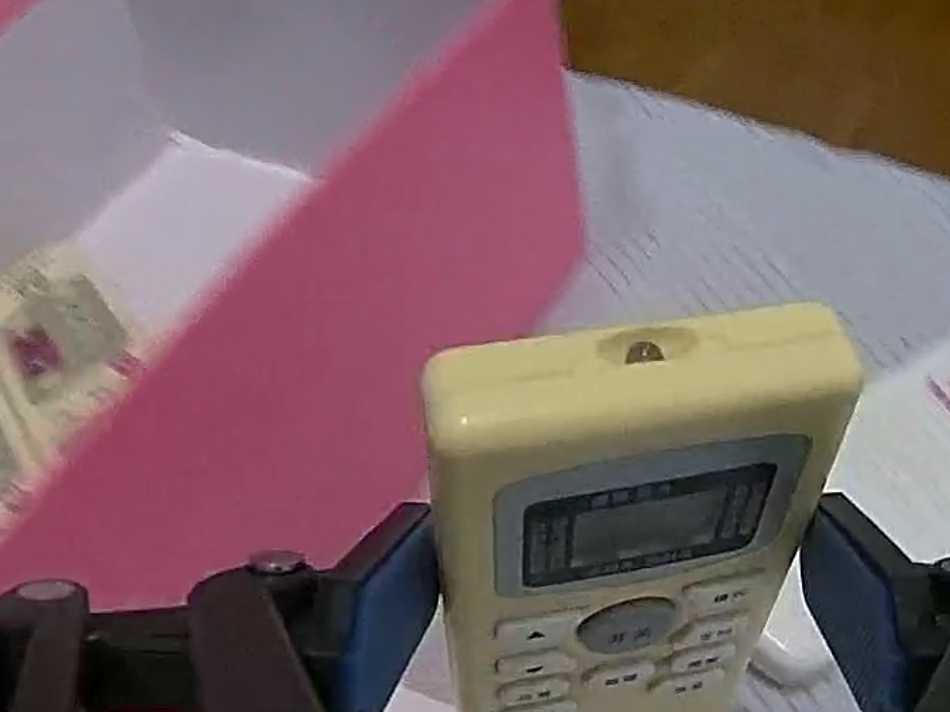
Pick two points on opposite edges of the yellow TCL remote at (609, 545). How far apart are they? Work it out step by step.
Physical size: about 4.4 cm
Endpoints: (441, 568), (809, 519)
Size in the image = sqrt((809 - 441)^2 + (568 - 519)^2) = 371 px
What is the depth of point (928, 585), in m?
0.10
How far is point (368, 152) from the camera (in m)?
0.22
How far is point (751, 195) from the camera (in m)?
0.36
